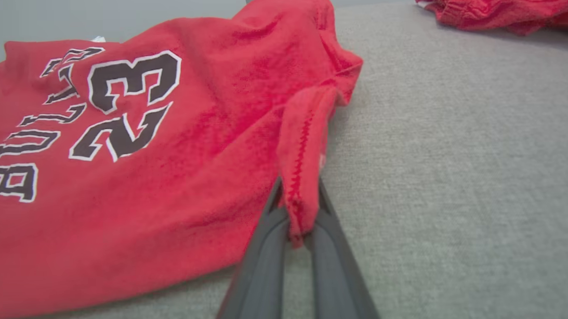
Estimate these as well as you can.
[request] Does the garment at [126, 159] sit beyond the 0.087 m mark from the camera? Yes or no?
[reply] yes
